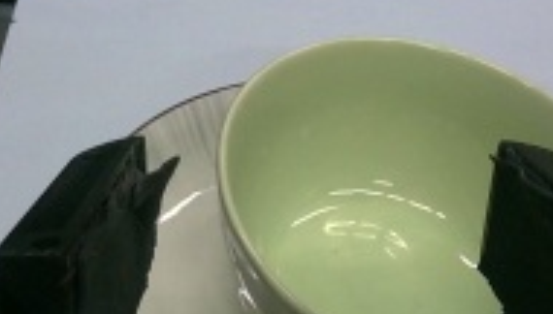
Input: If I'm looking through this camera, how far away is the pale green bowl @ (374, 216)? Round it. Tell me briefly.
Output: 24 cm or so.
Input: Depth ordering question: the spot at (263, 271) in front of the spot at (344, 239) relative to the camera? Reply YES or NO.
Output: YES
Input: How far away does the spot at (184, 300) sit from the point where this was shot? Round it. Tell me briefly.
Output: About 21 cm.
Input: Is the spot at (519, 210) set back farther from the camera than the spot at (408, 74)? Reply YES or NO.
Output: NO
